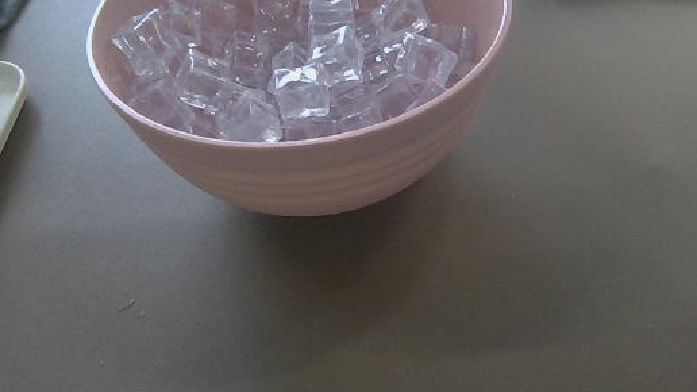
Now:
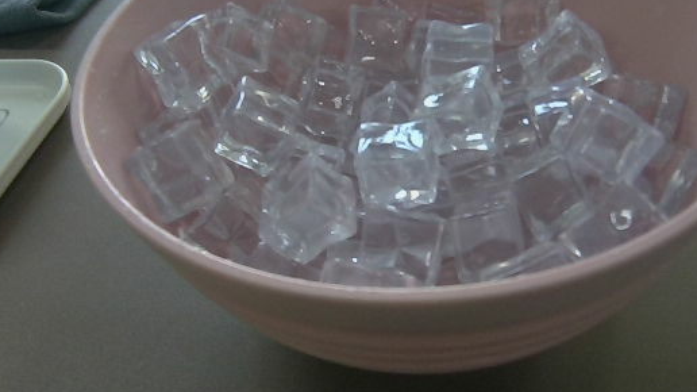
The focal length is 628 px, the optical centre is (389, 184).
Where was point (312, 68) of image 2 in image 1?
[231, 40]
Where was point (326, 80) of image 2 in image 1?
[243, 47]
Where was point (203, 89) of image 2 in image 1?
[162, 60]
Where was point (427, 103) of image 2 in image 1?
[315, 54]
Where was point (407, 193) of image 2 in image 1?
[310, 111]
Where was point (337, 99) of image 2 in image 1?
[252, 59]
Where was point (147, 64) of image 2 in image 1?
[122, 47]
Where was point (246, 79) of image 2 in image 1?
[191, 50]
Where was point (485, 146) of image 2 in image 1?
[356, 77]
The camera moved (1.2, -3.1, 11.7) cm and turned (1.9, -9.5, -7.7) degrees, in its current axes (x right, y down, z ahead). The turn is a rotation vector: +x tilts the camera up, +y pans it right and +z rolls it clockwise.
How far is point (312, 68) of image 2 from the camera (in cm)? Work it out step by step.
Same point in image 1: (231, 40)
Lens distortion: small
With the camera's turn undone = (231, 40) rotated by (-1.9, 9.5, 7.7) degrees = (357, 53)
Parallax in x = 357 − 312 = 45 px
Pixels from centre = 357 − 389 = -32 px
Depth = (focal length × move right − pixels from centre × move ahead) ÷ parallax = (628 × 1.2 − (-32) × 11.7) ÷ 45 = (753.6 − (-374.4)) ÷ 45 = 1128 ÷ 45 = 25.1 cm
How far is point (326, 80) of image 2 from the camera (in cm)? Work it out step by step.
Same point in image 1: (243, 47)
Lens distortion: small
With the camera's turn undone = (243, 47) rotated by (-1.9, 9.5, 7.7) degrees = (368, 60)
Parallax in x = 368 − 326 = 42 px
Pixels from centre = 368 − 389 = -21 px
Depth = (focal length × move right − pixels from centre × move ahead) ÷ parallax = (628 × 1.2 − (-21) × 11.7) ÷ 42 = (753.6 − (-245.7)) ÷ 42 = 999.3 ÷ 42 = 23.8 cm
